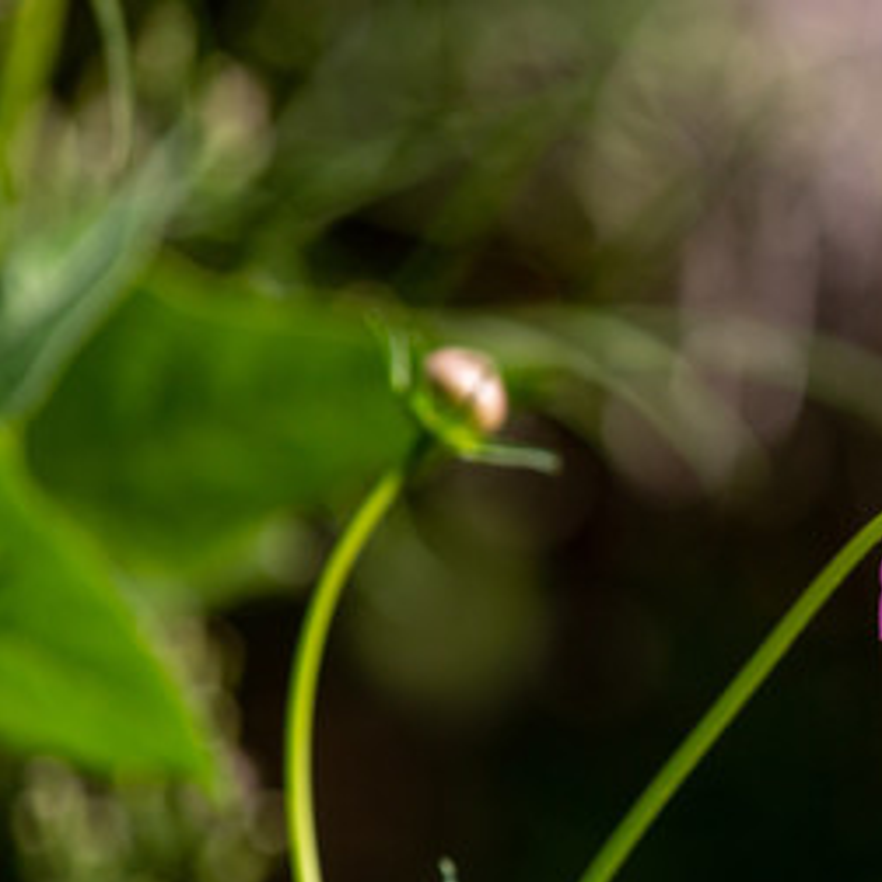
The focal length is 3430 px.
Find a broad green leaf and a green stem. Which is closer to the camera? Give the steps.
Broad green leaf: pixel (211, 418), depth ≈ 47.6 cm
Green stem: pixel (306, 813), depth ≈ 37.7 cm
Comparison: 37.7 < 47.6
Closer to the camera: green stem
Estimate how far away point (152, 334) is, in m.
0.47
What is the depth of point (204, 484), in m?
0.48
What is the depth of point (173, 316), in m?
0.47
